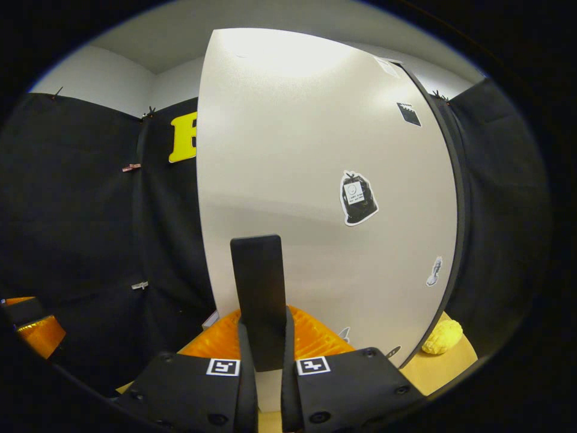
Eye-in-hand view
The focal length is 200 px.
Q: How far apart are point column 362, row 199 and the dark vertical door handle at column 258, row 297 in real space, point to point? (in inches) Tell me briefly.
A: Around 6.0 inches.
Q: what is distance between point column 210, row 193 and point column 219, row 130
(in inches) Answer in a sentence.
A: I get 3.2 inches.
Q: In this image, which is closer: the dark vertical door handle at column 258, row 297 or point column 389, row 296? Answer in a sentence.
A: The dark vertical door handle at column 258, row 297 is closer to the camera.
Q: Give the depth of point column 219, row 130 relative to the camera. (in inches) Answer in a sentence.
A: That's 7.1 inches.
